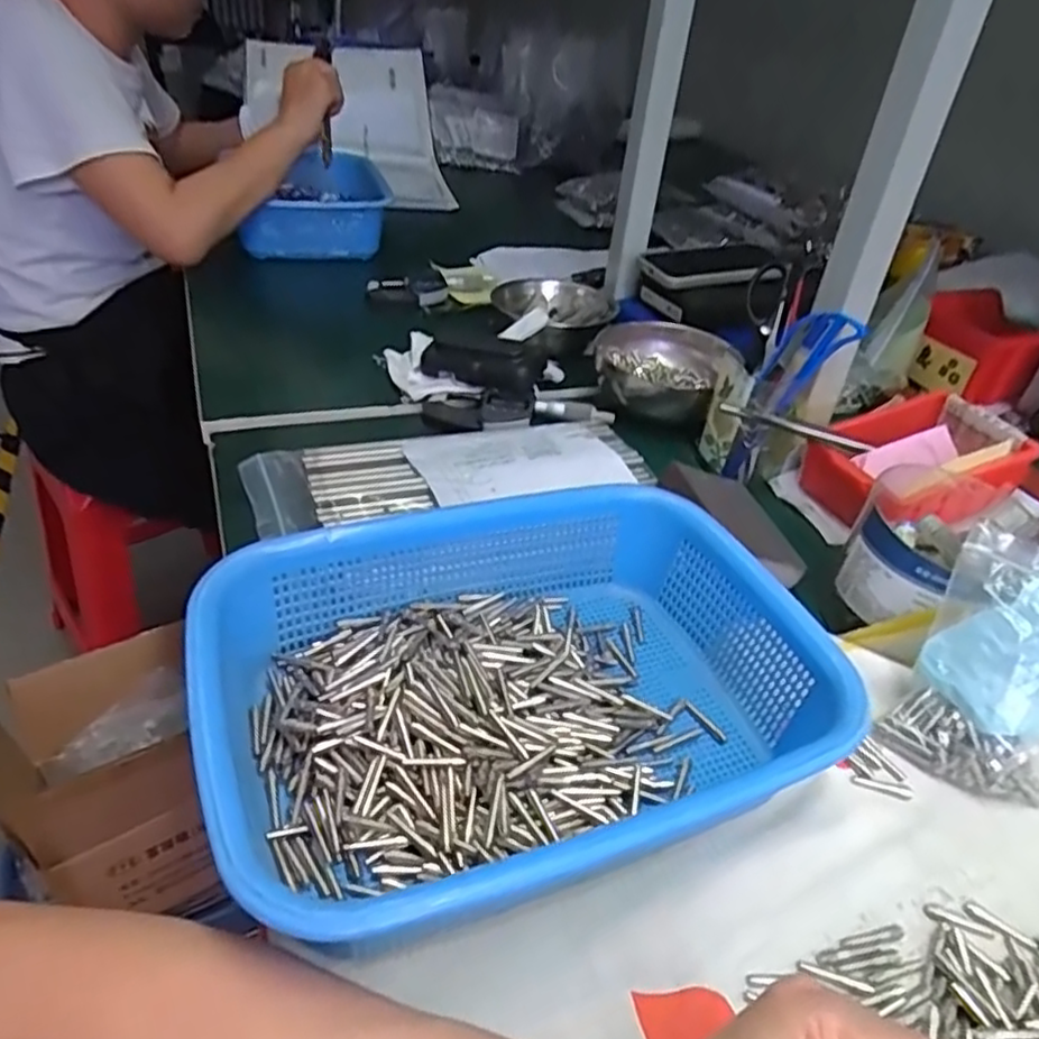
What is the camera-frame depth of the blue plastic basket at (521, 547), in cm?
37.4
